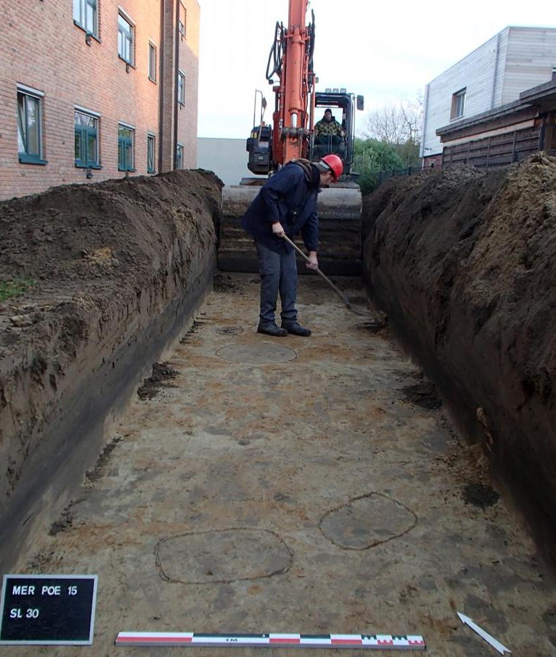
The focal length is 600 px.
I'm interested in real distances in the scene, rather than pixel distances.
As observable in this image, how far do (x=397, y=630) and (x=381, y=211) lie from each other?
706cm

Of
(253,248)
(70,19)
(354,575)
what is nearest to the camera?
(354,575)

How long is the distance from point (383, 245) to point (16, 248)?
426 cm

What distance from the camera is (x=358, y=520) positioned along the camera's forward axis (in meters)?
2.78

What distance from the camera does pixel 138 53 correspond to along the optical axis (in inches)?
698

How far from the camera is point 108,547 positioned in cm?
253

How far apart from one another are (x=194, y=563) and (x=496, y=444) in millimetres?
1615

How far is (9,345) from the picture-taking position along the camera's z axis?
242 cm

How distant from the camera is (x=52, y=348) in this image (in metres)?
2.68

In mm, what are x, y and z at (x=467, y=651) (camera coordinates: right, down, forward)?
(635, 1085, 2028)

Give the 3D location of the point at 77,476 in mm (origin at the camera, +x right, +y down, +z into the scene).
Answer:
(-992, 731, 2980)

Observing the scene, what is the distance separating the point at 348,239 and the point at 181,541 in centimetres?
699

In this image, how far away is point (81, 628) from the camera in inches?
79.2

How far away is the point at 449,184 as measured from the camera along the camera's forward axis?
6042 millimetres

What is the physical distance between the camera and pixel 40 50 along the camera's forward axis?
34.8 feet

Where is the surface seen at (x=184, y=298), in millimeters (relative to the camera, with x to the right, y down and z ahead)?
(-933, -299, 5969)

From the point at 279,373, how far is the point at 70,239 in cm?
189

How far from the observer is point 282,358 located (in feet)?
17.3

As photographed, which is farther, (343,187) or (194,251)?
(343,187)

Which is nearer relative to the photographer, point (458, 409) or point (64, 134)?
point (458, 409)

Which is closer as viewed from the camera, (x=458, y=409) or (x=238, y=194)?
(x=458, y=409)

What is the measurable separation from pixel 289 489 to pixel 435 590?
36.8 inches

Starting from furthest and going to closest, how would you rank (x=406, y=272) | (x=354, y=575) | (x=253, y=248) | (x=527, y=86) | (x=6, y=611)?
1. (x=527, y=86)
2. (x=253, y=248)
3. (x=406, y=272)
4. (x=354, y=575)
5. (x=6, y=611)
